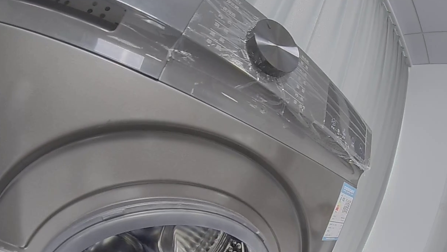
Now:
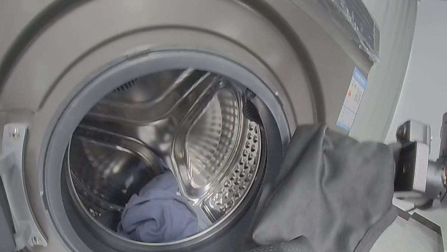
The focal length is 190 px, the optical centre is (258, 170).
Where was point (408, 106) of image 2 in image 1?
[401, 173]
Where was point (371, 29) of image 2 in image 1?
[363, 138]
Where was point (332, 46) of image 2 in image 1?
[320, 172]
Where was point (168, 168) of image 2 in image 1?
out of view
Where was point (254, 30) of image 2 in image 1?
[237, 175]
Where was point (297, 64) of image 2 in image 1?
[282, 198]
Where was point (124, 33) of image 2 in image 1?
[100, 191]
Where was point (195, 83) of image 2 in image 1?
hidden
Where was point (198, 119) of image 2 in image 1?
hidden
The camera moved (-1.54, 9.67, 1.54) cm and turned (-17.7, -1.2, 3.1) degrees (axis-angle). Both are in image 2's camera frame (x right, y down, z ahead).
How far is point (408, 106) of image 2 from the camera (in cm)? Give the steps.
In image 1: (401, 173)
Lens distortion: too large to triangulate
Depth: about 174.6 cm
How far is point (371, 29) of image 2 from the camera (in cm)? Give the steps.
In image 1: (363, 138)
Lens distortion: too large to triangulate
Depth: about 26.9 cm
